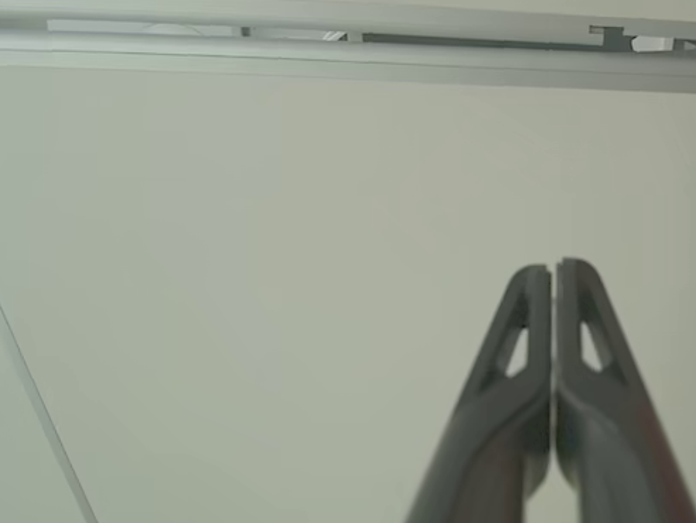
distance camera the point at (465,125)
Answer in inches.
30.0 in
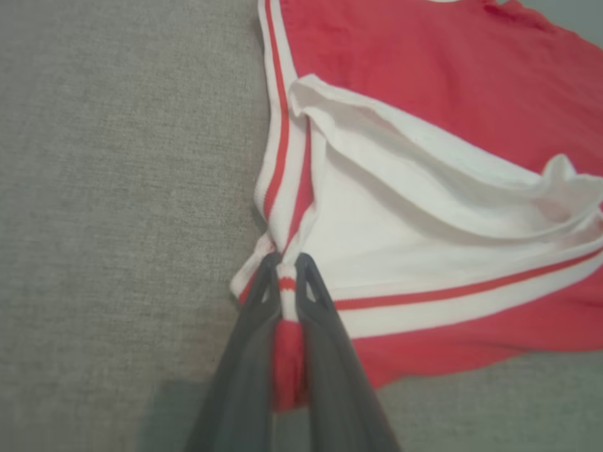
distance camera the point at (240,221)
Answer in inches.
4.5 in
